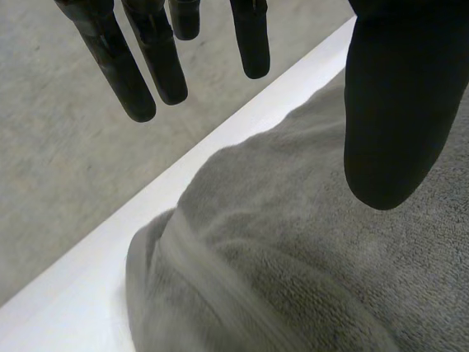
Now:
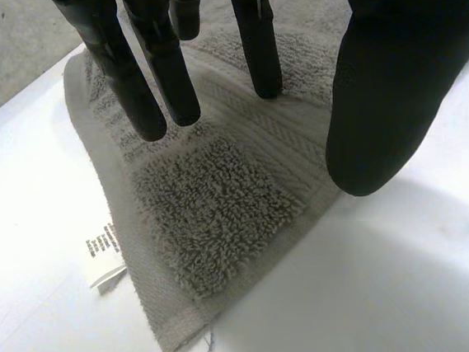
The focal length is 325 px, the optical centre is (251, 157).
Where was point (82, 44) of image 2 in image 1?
[148, 186]
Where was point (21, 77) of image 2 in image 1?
[96, 217]
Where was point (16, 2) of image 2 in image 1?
[101, 156]
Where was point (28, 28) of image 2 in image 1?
[106, 176]
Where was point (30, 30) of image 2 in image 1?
[107, 177]
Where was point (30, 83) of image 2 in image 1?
[102, 222]
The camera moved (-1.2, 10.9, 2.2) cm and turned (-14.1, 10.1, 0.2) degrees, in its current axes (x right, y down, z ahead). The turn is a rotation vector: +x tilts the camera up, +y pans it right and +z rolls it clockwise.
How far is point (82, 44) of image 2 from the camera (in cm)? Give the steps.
In image 1: (148, 186)
Lens distortion: small
Without the rotation = (148, 186) rotated by (14.1, -10.1, -0.2) degrees = (79, 105)
Shift in y = 105 − 44 = 61 px
Pixels from centre = 105 − 157 = -52 px
Depth = (focal length × move down − pixels from centre × move ahead) ÷ shift = (325 × 10.9 − (-52) × 2.2) ÷ 61 = (3542.5 − (-114.4)) ÷ 61 = 3656.9 ÷ 61 = 59.9 cm
